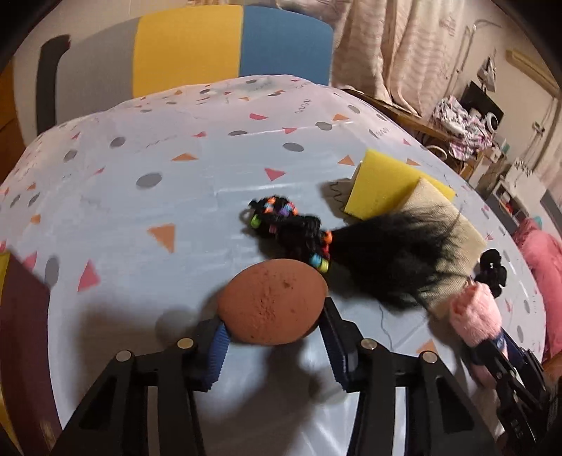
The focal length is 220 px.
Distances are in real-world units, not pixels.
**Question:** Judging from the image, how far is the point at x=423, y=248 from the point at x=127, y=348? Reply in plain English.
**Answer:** The distance from the point at x=423, y=248 to the point at x=127, y=348 is 20.6 cm.

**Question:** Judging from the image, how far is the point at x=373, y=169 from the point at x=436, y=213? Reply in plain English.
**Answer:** The distance from the point at x=373, y=169 to the point at x=436, y=213 is 7.2 cm.

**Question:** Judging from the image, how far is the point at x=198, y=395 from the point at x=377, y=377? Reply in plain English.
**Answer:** The distance from the point at x=198, y=395 to the point at x=377, y=377 is 9.4 cm.

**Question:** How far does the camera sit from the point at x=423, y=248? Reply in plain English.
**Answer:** The z-distance from the camera to the point at x=423, y=248 is 12.7 cm.

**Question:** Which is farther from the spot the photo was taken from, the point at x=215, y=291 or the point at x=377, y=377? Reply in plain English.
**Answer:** Given the point at x=215, y=291 and the point at x=377, y=377, the farther one from the lens is the point at x=215, y=291.

